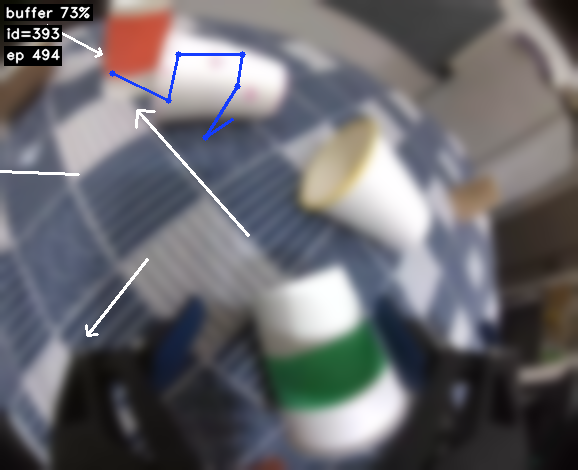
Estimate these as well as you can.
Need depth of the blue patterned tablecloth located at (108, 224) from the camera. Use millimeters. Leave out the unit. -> 106
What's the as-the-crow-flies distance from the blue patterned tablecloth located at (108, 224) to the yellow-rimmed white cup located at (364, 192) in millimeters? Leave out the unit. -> 159
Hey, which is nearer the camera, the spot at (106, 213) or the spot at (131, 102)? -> spot at (106, 213)
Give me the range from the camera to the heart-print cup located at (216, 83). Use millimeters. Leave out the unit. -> 108
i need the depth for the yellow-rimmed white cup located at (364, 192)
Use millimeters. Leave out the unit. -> 121
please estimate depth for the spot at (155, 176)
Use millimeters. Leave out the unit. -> 127
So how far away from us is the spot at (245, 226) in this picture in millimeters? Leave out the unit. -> 145
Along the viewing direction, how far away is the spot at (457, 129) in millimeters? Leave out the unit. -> 650
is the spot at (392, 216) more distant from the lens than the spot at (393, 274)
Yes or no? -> No.
